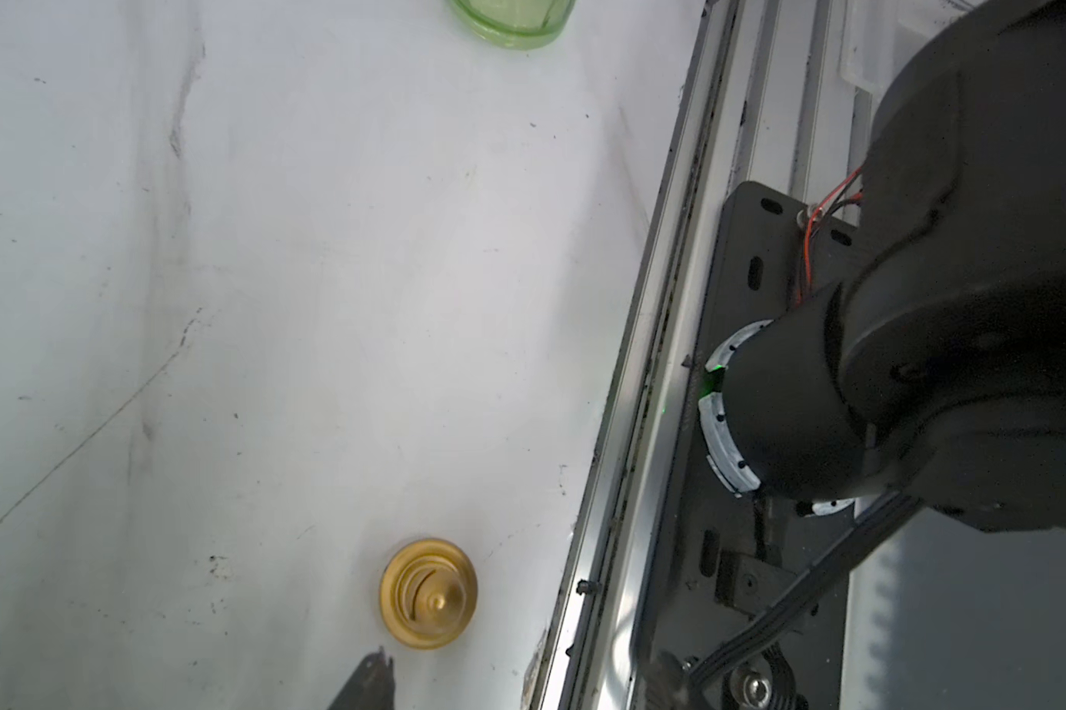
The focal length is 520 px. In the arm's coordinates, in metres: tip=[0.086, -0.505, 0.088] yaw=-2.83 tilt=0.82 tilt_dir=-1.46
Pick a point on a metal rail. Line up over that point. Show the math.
Metal rail: at (630, 478)
Where the gripper would land: (461, 637)
Gap right in the image ~ 0.060 m
Gap up in the image ~ 0.046 m
Image right, in the arm's axes = (cos(yaw), sin(yaw)) = (cos(-2.83), sin(-2.83)) = (-0.952, -0.307)
Image up, in the arm's axes = (-sin(yaw), cos(yaw)) = (0.307, -0.952)
Move = gap right * image right + gap up * image up = 0.060 * (-0.952, -0.307) + 0.046 * (0.307, -0.952) = (-0.043, -0.062) m
Goal = tip + move = (0.086, -0.505) + (-0.043, -0.062) = (0.043, -0.567) m
Length of the move = sqrt((-0.043)**2 + (-0.062)**2) = 0.075 m
Already lined up (within 0.02 m)? 0.075 >= 0.02, so no
